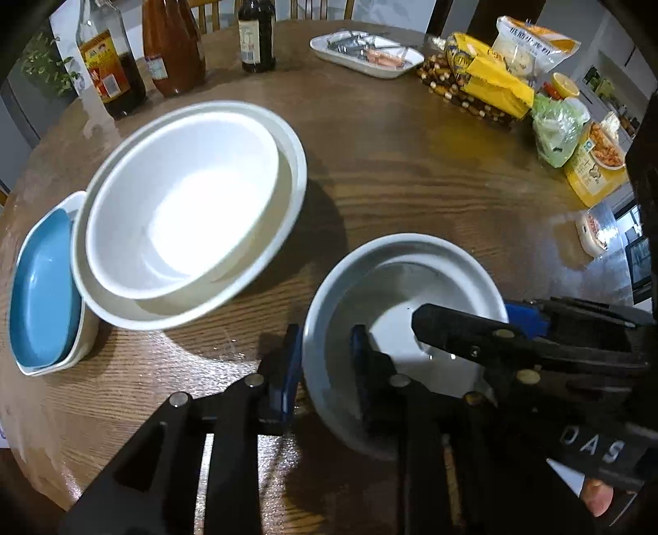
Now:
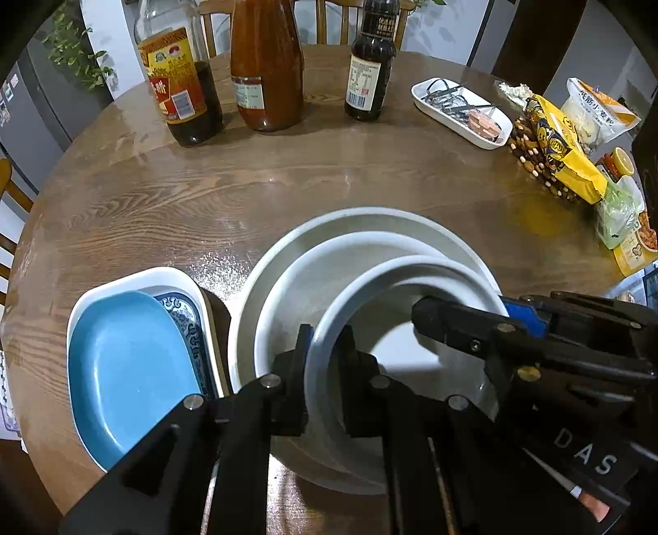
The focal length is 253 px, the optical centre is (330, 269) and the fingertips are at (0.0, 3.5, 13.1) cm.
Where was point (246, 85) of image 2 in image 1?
[152, 61]
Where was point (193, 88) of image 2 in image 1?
[117, 72]
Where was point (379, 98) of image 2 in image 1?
[268, 50]
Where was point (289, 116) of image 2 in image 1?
[191, 79]
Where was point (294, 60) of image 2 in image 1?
[190, 36]
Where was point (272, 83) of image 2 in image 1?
[170, 56]
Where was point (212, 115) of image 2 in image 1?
[136, 91]
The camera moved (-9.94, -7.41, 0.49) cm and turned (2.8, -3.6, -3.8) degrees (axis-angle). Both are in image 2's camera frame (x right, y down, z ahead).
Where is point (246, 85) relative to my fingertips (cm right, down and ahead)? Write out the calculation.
Same point in image 1: (152, 61)
Lens distortion: too large to triangulate
Depth by eye: about 17.7 cm
Right of the camera: about -7.7 cm
Down from the camera: about -16.9 cm
From the fingertips = (right, down, depth) - fingertips = (-7.7, -16.9, 17.7) - (0.0, 3.5, 13.1) = (-7.7, -20.4, 4.6) cm
Would the fingertips close on that exact spot? no
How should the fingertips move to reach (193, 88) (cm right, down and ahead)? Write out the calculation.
Same point in image 1: (117, 72)
Lens distortion: too large to triangulate
Depth by eye: about 16.7 cm
Right of the camera: about -13.0 cm
Down from the camera: about -17.1 cm
From the fingertips = (right, down, depth) - fingertips = (-13.0, -17.1, 16.7) - (0.0, 3.5, 13.1) = (-13.0, -20.6, 3.6) cm
Would the fingertips close on that exact spot? no
